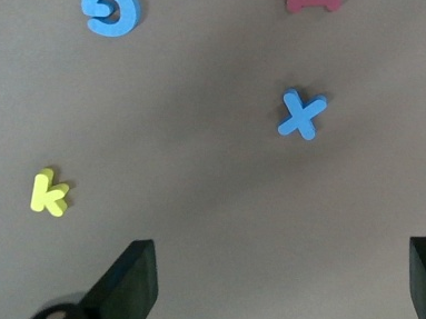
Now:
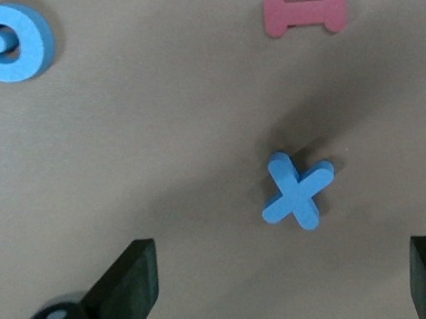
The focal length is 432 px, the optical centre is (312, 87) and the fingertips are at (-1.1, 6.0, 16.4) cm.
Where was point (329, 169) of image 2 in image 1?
[324, 100]
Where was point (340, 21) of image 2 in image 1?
[337, 4]
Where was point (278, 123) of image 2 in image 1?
[291, 69]
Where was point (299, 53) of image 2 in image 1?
[308, 23]
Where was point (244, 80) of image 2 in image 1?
[269, 40]
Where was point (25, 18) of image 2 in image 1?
out of view
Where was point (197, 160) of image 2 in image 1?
[234, 92]
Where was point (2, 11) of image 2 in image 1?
out of view
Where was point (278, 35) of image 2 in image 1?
[295, 11]
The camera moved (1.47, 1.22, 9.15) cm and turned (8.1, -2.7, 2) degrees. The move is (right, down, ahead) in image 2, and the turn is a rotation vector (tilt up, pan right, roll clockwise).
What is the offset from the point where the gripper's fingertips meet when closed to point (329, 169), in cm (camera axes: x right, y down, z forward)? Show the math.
Same point in image 1: (324, 100)
Lens distortion: small
Without the rotation = (324, 100) rotated by (-8.1, 2.7, -2) degrees = (346, 161)
Parallax in x = 346 − 329 = 17 px
Pixels from centre = 346 − 312 = 34 px
Depth = (focal length × move right − pixels from centre × move ahead) / parallax = (432 × 1.47 − 34 × 9.15) / 17 = (635.04 − 311.1) / 17 = 323.94 / 17 = 19.1 cm
Right of the camera = (x − centre x) × depth / focal length = (329 − 312) × 19.1 / 432 = 0.8 cm
Down from the camera = (y − centre y) × depth / focal length = (169 − 87) × 19.1 / 432 = 3.6 cm
Offset = (right, down, depth) − fingertips = (0.8, 3.6, 19.1) − (-1.1, 6.0, 16.4) = (1.9, -2.4, 2.7) cm
If I closed now, would that point be between the fingertips? no
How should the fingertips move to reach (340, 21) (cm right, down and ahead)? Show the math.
Same point in image 1: (337, 4)
Lens distortion: small
Without the rotation = (337, 4) rotated by (-8.1, 2.7, -2) degrees = (355, 65)
Parallax in y = 65 − 21 = 44 px
Pixels from centre = 65 − 87 = -22 px
Depth = (focal length × move down − pixels from centre × move ahead) / parallax = (432 × 1.22 − (-22) × 9.15) / 44 = (527.04 − (-201.3)) / 44 = 728.34 / 44 = 16.6 cm
Right of the camera = (x − centre x) × depth / focal length = (340 − 312) × 16.6 / 432 = 1.1 cm
Down from the camera = (y − centre y) × depth / focal length = (21 − 87) × 16.6 / 432 = -2.5 cm
Offset = (right, down, depth) − fingertips = (1.1, -2.5, 16.6) − (-1.1, 6.0, 16.4) = (2.2, -8.5, 0.2) cm
If I closed now, would that point be between the fingertips? no
